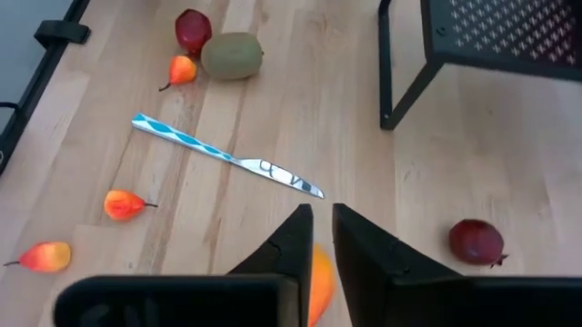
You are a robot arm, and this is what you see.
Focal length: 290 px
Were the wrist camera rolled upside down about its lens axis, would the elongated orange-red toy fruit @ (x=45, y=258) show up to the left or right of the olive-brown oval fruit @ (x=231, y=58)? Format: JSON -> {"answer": "right"}
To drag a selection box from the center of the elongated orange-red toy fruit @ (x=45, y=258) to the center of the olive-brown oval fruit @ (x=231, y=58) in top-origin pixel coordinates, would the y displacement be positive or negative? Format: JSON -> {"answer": "negative"}
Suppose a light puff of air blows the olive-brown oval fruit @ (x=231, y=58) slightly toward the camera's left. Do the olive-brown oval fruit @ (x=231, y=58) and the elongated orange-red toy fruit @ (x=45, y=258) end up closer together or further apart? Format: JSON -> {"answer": "closer together"}
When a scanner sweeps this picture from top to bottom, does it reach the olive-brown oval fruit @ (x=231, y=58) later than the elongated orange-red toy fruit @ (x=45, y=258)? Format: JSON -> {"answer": "no"}
